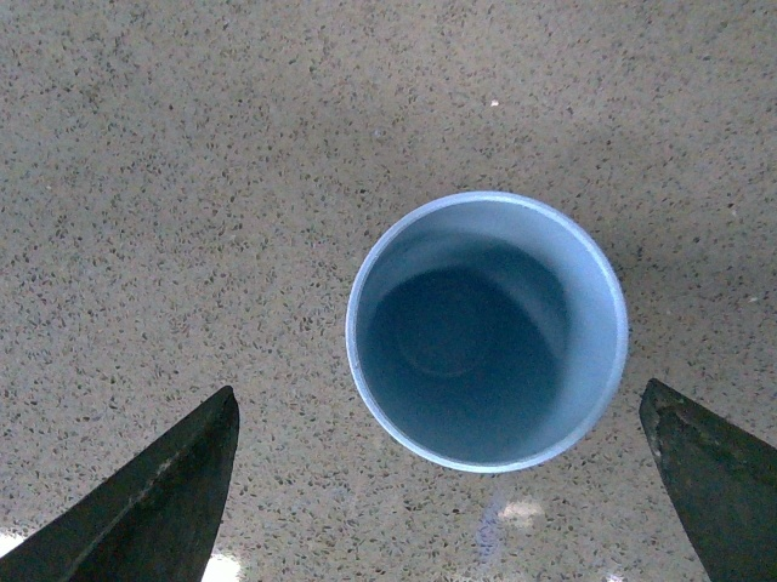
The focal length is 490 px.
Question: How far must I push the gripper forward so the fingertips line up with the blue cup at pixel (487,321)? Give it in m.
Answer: 0.123 metres

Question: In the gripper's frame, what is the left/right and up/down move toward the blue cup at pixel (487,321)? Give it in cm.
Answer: 4.0 centimetres to the right; 6.0 centimetres down

